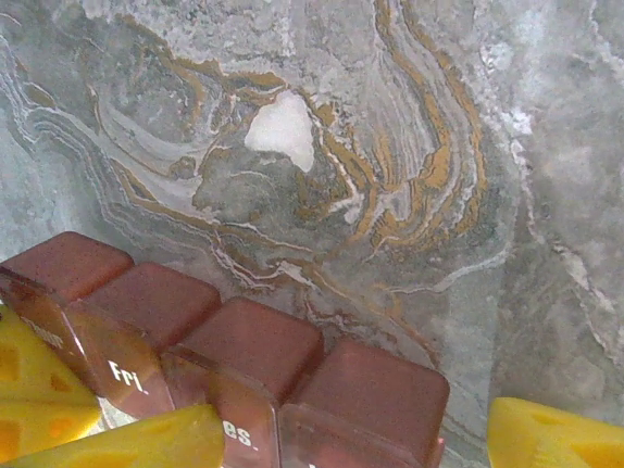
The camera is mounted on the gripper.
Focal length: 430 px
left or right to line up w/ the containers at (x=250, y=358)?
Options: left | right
left
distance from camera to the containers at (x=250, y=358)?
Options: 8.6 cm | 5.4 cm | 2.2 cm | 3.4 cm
8.6 cm
